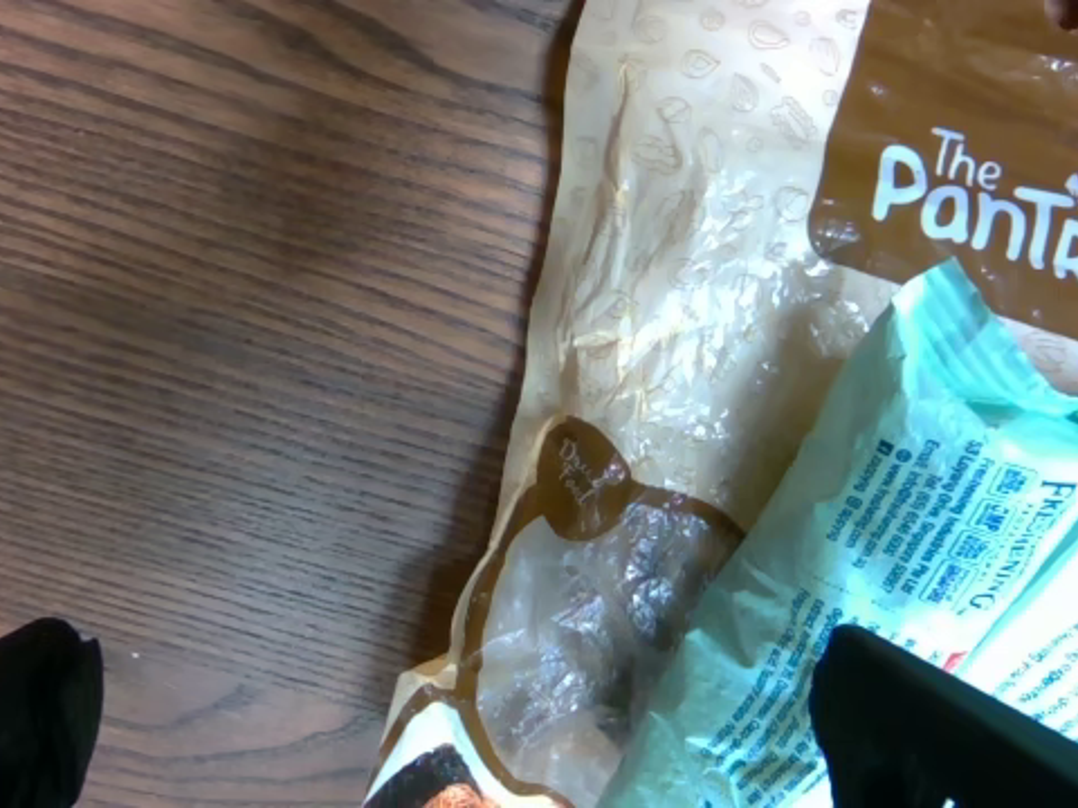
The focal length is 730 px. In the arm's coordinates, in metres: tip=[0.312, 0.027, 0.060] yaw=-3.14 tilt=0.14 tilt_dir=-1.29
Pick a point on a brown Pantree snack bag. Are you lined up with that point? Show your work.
Brown Pantree snack bag: at (659, 337)
Going straight down, the gripper lands at: (444, 461)
Gap right in the picture: about 0.037 m
Gap up in the picture: about 0.035 m
Picture right, in the arm's axes = (cos(yaw), sin(yaw)) = (cos(-3.14), sin(-3.14)) = (-1.000, -0.002)
Picture up, in the arm's axes = (-sin(yaw), cos(yaw)) = (0.002, -1.000)
Move = gap right * picture right + gap up * picture up = 0.037 * (-1.000, -0.002) + 0.035 * (0.002, -1.000) = (-0.037, -0.035) m
Goal = tip + move = (0.312, 0.027) + (-0.037, -0.035) = (0.275, -0.008) m
Distance to move = sqrt((-0.037)^2 + (-0.035)^2) = 0.051 m
Lined up (within 0.02 m)? 0.051 >= 0.02, so no
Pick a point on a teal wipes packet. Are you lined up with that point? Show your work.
Teal wipes packet: at (996, 539)
Going straight down, the gripper lands at: (444, 461)
Gap right in the picture: about 0.072 m
Gap up in the picture: about 0.019 m (as if seen from straight overhead; perspective puts the point's pixel below the landing spot)
Picture right, in the arm's axes = (cos(yaw), sin(yaw)) = (cos(-3.14), sin(-3.14)) = (-1.000, -0.002)
Picture up, in the arm's axes = (-sin(yaw), cos(yaw)) = (0.002, -1.000)
Move = gap right * picture right + gap up * picture up = 0.072 * (-1.000, -0.002) + 0.019 * (0.002, -1.000) = (-0.072, -0.019) m
Goal = tip + move = (0.312, 0.027) + (-0.072, -0.019) = (0.240, 0.008) m
Distance to move = sqrt((-0.072)^2 + (-0.019)^2) = 0.074 m
Lined up (within 0.02 m)? 0.074 >= 0.02, so no
